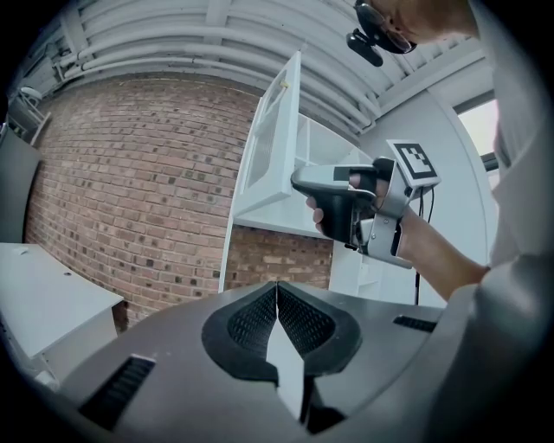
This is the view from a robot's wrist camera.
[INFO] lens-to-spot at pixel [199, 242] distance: 25.3 in.
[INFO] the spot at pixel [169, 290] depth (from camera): 21.3 in.
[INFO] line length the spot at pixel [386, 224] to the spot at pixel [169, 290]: 35.7 in.
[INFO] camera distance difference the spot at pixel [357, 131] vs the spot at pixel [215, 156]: 25.6 in.
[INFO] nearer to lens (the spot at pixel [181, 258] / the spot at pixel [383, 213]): The spot at pixel [383, 213].
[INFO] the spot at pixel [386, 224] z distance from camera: 4.8 in.
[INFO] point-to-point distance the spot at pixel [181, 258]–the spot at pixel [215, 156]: 24.7 in.
